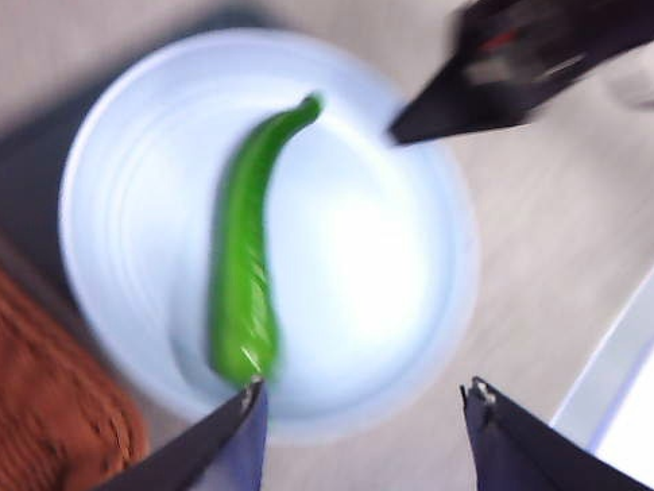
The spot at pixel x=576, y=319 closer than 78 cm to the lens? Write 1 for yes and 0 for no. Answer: 1
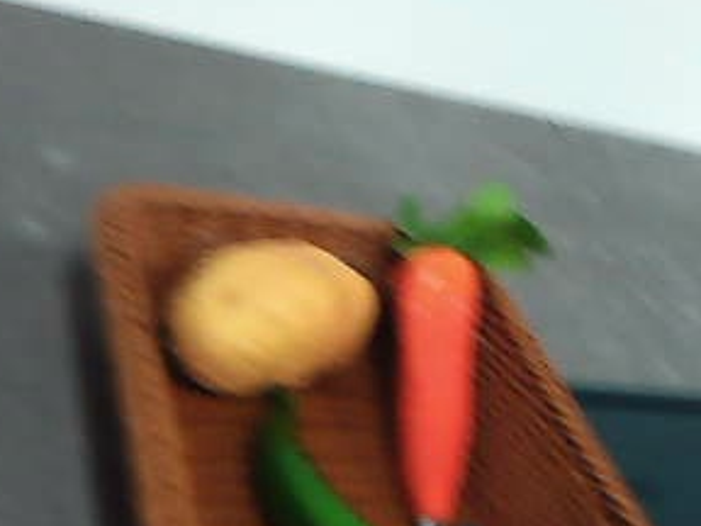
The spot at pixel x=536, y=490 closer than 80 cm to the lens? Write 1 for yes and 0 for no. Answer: 1
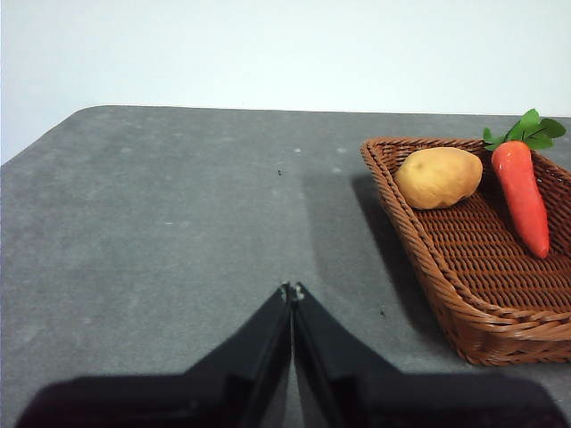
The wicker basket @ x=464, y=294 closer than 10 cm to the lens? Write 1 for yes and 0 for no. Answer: 0
